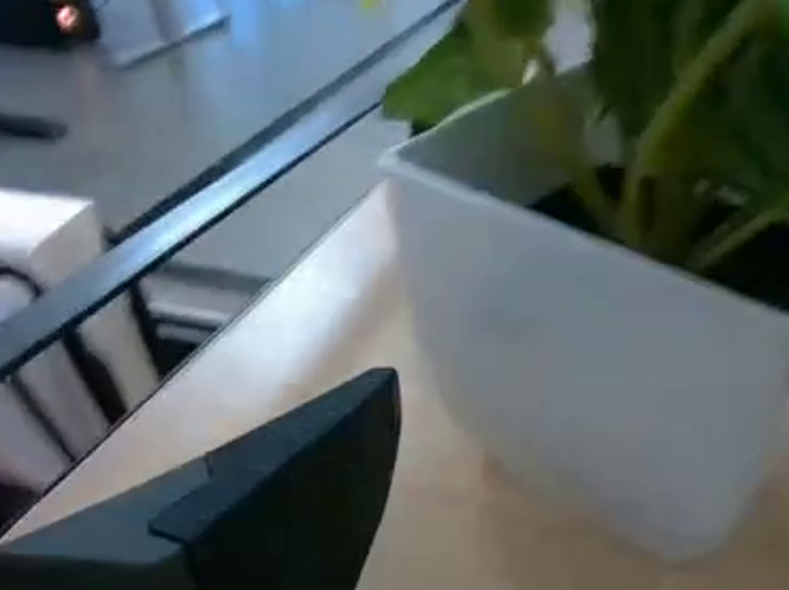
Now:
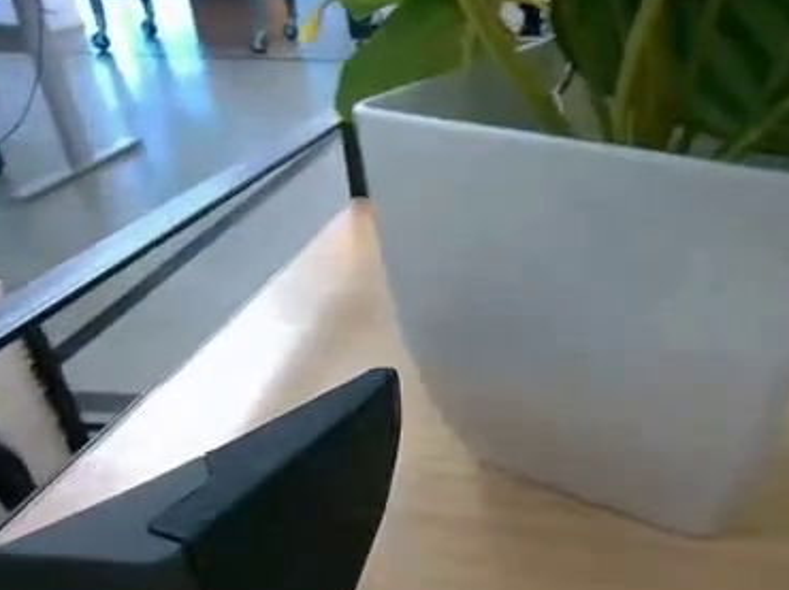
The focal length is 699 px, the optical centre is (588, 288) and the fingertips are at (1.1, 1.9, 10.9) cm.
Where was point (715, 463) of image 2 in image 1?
[694, 503]
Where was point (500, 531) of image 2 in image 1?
[495, 532]
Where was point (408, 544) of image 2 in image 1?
[411, 533]
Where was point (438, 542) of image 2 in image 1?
[439, 534]
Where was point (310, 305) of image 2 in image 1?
[357, 271]
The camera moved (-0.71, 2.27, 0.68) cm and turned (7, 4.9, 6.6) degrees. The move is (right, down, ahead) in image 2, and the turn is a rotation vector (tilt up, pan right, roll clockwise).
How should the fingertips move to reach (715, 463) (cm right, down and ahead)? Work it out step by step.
Match in image 1: (694, 503)
Lens distortion: small
Without the rotation = (694, 503) rotated by (-7, -4.9, -6.6) degrees = (667, 587)
Shift in y = 587 - 463 = 124 px
Pixels from centre = 587 - 288 = 299 px
Depth = (focal length × move down - pixels from centre × move ahead) / shift = (699 × 2.27 - 299 × 0.68) / 124 = (1586.73 - 203.32) / 124 = 1383.41 / 124 = 11.2 cm
Right of the camera = (x - centre x) × depth / focal length = (715 - 588) × 11.2 / 699 = 2.0 cm
Down from the camera = (y - centre y) × depth / focal length = (463 - 288) × 11.2 / 699 = 2.8 cm
Offset = (right, down, depth) - fingertips = (2.0, 2.8, 11.2) - (1.1, 1.9, 10.9) = (0.9, 0.9, 0.3) cm
Is that point where the fingertips would close? maybe
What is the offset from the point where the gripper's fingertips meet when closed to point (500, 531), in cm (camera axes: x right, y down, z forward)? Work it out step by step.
Match in image 1: (495, 532)
Lens distortion: small
Without the rotation = (495, 532) rotated by (-7, -4.9, -6.6) degrees = (463, 650)
Shift in y = 650 - 531 = 119 px
Pixels from centre = 650 - 288 = 362 px
Depth = (focal length × move down - pixels from centre × move ahead) / shift = (699 × 2.27 - 362 × 0.68) / 119 = (1586.73 - 246.16) / 119 = 1340.57 / 119 = 11.3 cm
Right of the camera = (x - centre x) × depth / focal length = (500 - 588) × 11.3 / 699 = -1.4 cm
Down from the camera = (y - centre y) × depth / focal length = (531 - 288) × 11.3 / 699 = 3.9 cm
Offset = (right, down, depth) - fingertips = (-1.4, 3.9, 11.3) - (1.1, 1.9, 10.9) = (-2.5, 2.0, 0.4) cm
Is that point where the fingertips would close? no
